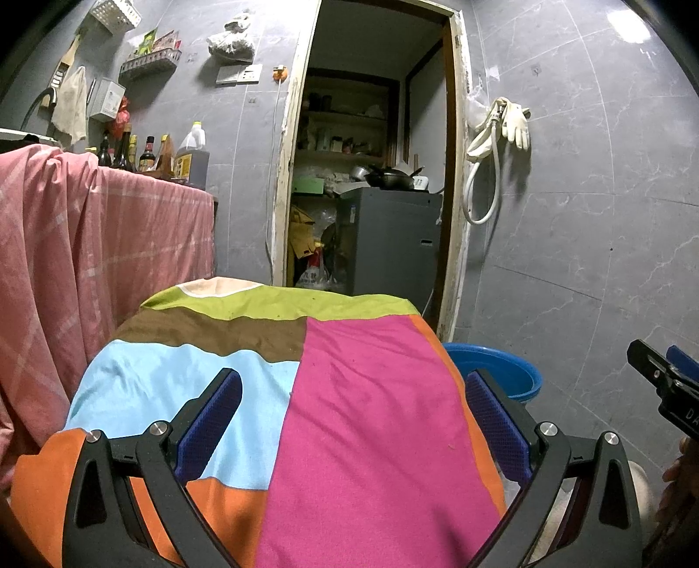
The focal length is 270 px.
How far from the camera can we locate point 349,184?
1.989m

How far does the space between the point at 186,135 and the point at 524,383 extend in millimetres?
1238

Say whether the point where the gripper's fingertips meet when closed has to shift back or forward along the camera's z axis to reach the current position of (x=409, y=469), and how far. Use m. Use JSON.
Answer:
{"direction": "forward", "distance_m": 0.024}

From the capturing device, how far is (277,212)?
0.865 m

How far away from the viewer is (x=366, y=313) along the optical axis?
0.445 m

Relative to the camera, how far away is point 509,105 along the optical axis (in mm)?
669

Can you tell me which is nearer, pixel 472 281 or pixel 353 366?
pixel 353 366

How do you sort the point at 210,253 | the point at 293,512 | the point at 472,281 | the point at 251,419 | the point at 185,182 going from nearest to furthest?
1. the point at 293,512
2. the point at 251,419
3. the point at 185,182
4. the point at 210,253
5. the point at 472,281

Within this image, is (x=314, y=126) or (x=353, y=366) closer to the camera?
(x=353, y=366)

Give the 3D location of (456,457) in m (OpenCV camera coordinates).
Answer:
(0.082, 0.126, 0.168)

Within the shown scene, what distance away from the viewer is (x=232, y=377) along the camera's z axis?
0.104 m

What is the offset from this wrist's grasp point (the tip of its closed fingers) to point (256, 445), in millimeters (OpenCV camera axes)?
(-63, 65, 20)

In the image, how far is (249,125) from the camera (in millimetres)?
750

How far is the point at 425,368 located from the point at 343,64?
2441 millimetres

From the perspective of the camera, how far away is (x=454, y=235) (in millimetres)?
1035

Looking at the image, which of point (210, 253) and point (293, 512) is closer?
point (293, 512)

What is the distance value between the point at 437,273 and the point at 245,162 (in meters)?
0.909

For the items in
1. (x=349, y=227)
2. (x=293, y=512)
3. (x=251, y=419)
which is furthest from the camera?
(x=349, y=227)

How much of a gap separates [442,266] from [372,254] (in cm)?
36.8

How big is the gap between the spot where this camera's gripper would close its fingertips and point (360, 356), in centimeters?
18.1

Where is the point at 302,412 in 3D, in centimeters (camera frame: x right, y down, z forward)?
(-3.7, 9.2, 19.2)

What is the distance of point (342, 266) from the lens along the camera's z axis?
159.2cm

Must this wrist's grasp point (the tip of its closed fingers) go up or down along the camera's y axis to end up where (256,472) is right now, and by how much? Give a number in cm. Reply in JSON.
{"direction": "down", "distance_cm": 7.4}

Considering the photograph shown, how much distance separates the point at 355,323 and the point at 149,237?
408 mm

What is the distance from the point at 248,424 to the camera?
16.7 cm

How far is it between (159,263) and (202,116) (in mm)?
652

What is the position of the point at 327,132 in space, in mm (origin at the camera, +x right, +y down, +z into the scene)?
(-191, -1345, 1926)
